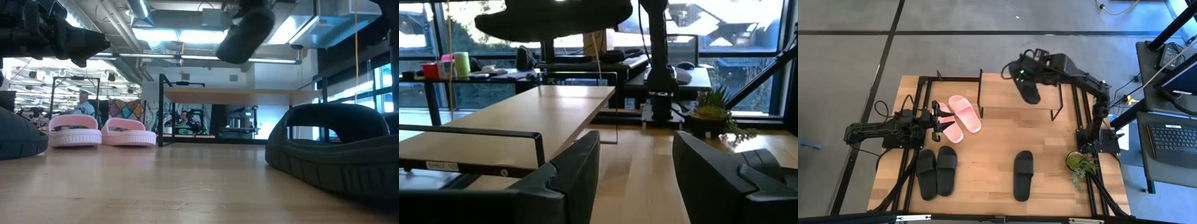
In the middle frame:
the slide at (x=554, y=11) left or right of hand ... left
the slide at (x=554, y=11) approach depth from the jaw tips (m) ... 0.292
